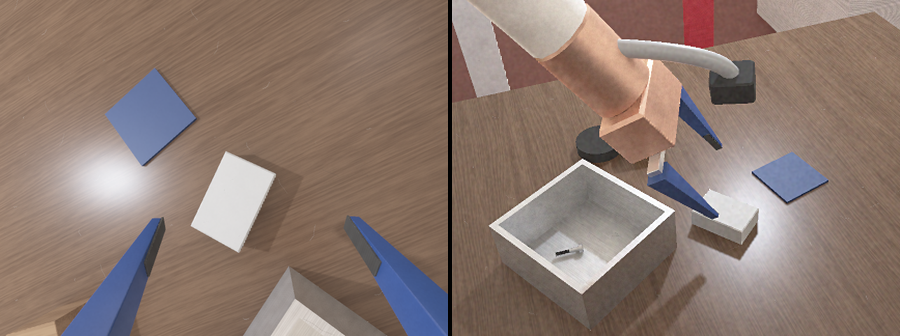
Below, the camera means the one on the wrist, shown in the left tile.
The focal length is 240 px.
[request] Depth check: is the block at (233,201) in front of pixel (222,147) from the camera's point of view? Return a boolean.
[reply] True
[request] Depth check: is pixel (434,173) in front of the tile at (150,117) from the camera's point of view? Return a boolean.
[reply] True
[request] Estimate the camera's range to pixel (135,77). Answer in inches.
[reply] 8.6 in.
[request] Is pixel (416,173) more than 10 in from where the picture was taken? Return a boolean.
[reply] False
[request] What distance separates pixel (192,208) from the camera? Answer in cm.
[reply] 19.5 cm.
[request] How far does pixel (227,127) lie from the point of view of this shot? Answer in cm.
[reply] 19.5 cm.
